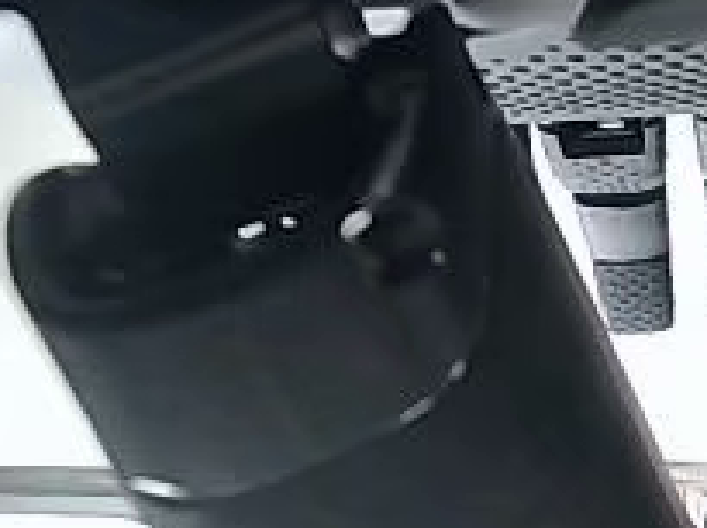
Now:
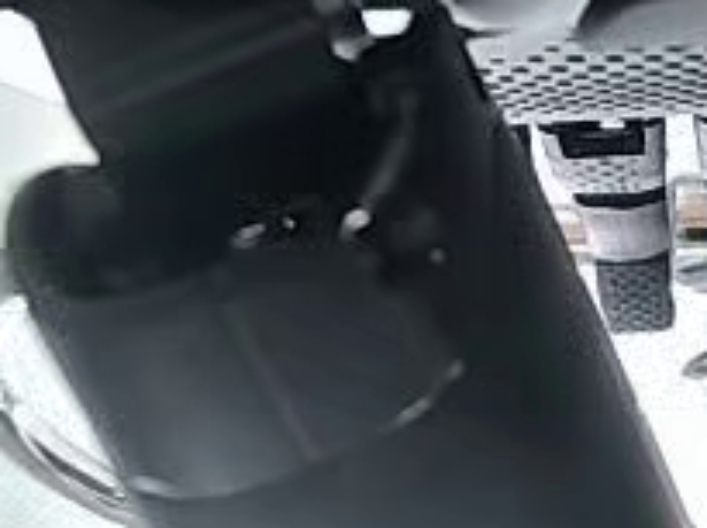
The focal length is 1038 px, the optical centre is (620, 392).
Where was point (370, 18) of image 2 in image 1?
on the gripper
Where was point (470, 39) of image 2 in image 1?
on the gripper
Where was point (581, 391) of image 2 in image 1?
on the gripper
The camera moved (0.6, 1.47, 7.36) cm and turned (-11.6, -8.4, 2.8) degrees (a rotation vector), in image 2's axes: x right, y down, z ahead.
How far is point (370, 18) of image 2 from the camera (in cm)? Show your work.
In image 1: it moves with the camera, so can't triangulate
Depth: about 5.5 cm
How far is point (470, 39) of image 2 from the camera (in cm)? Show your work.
In image 1: it moves with the camera, so can't triangulate
Depth: about 6.4 cm
